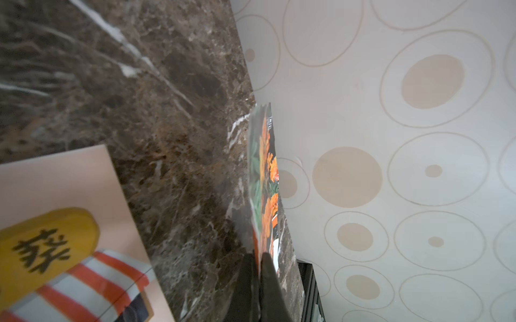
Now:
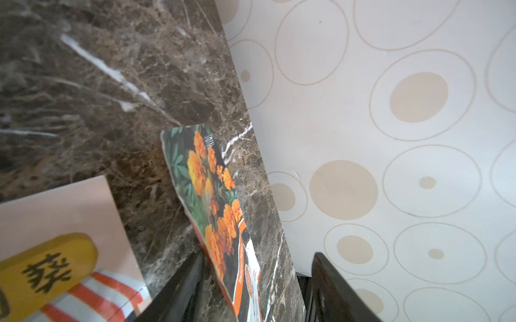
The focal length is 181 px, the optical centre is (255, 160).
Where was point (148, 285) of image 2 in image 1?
[154, 267]
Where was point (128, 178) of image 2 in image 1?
[130, 151]
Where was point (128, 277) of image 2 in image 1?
[133, 258]
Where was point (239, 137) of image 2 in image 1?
[244, 118]
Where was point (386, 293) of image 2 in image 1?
[383, 279]
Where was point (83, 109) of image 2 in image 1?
[78, 68]
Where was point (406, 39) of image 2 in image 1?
[425, 18]
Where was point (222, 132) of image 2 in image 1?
[228, 111]
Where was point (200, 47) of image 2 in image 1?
[206, 15]
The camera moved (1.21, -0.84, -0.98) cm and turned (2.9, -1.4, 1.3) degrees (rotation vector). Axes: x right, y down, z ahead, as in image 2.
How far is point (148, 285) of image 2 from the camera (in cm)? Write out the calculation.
Same point in image 1: (154, 267)
Lens distortion: small, but non-square pixels can throw off triangulation
Estimated depth: about 11.3 cm
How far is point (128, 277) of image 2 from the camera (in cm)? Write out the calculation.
Same point in image 1: (133, 258)
Lens distortion: small, but non-square pixels can throw off triangulation
Estimated depth: about 10.2 cm
